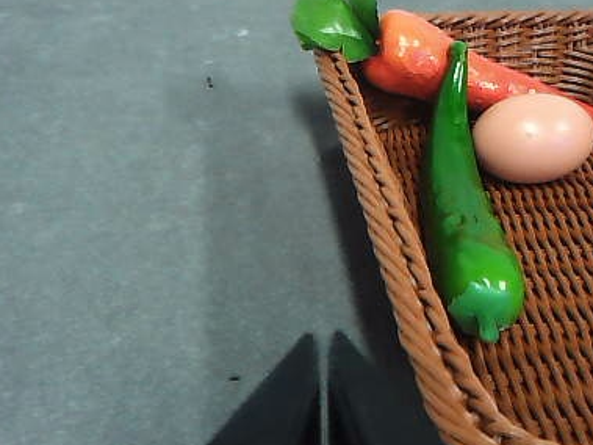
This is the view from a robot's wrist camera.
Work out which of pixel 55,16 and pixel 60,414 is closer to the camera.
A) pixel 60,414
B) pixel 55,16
A
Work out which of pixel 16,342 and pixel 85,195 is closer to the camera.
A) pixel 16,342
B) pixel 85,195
A
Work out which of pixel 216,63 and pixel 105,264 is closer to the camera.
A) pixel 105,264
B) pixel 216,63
A
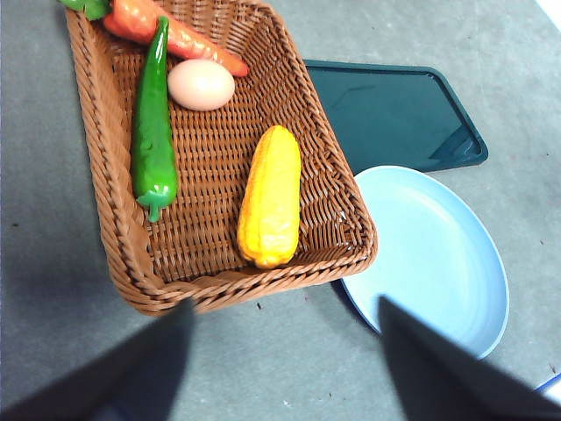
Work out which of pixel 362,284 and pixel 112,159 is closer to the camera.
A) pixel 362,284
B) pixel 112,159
B
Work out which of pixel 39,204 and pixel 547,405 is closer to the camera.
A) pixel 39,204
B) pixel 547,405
B
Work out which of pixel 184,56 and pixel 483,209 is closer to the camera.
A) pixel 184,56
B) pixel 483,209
A
